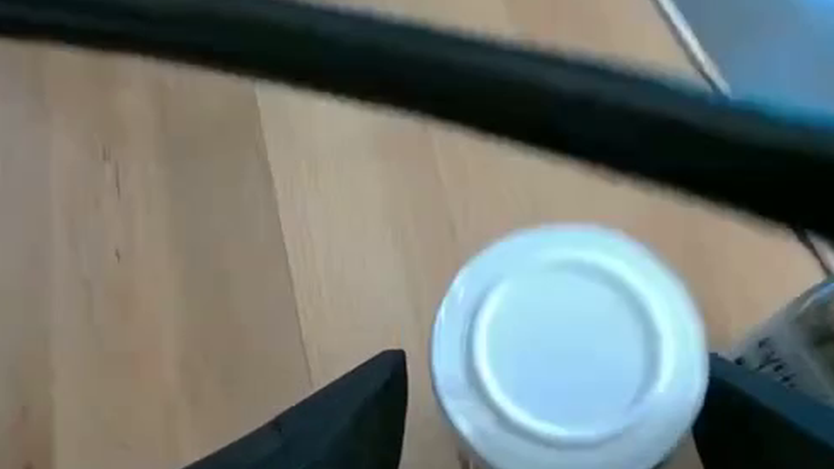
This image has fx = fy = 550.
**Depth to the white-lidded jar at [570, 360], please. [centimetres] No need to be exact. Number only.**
9

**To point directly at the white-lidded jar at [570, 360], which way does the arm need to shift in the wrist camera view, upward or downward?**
up

